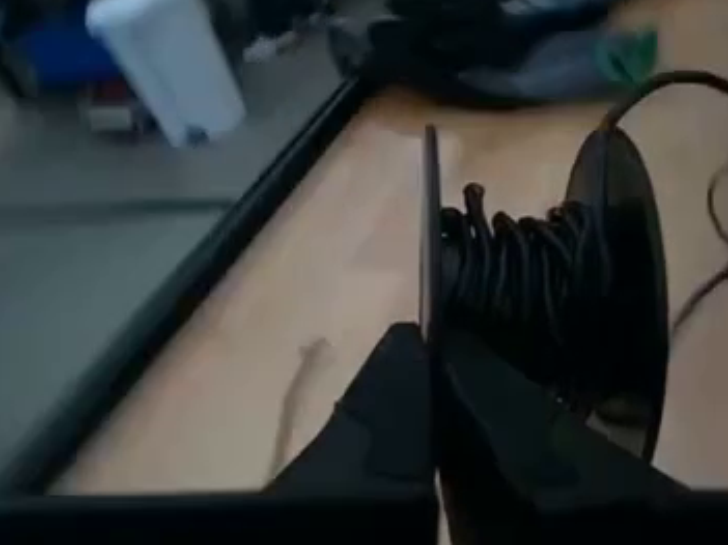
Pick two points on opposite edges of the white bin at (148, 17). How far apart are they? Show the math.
Physical size ≈ 38.4 cm
Edges: (126, 76), (217, 41)
Apparent size = √((217 - 126)² + (76 - 41)²) = 97 px
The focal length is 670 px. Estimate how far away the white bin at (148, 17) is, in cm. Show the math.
Distance = focal length · physical size / apparent size = 670 · 38.4 / 97 = 265.2 cm
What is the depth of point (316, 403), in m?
0.304
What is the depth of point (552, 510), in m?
0.058
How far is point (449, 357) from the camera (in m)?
0.092
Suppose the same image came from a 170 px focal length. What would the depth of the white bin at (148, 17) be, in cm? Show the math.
Distance = focal length · physical size / apparent size = 170 · 38.4 / 97 = 67.3 cm
